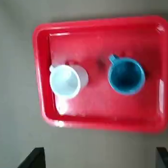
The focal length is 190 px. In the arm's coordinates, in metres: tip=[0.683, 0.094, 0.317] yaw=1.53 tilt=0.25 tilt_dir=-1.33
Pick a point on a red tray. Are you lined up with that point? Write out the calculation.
Red tray: at (165, 77)
Where the gripper would land: (136, 87)
Gap right in the picture: about 0.058 m
Gap up in the picture: about 0.016 m
Picture right, in the arm's axes = (cos(yaw), sin(yaw)) = (cos(1.53), sin(1.53)) = (0.041, 0.999)
Picture up, in the arm's axes = (-sin(yaw), cos(yaw)) = (-0.999, 0.041)
Move = gap right * picture right + gap up * picture up = 0.058 * (0.041, 0.999) + 0.016 * (-0.999, 0.041) = (-0.014, 0.059) m
Goal = tip + move = (0.683, 0.094) + (-0.014, 0.059) = (0.669, 0.153) m
Length of the move = sqrt((-0.014)^2 + 0.059^2) = 0.061 m
Lined up (within 0.02 m)? 0.061 >= 0.02, so no
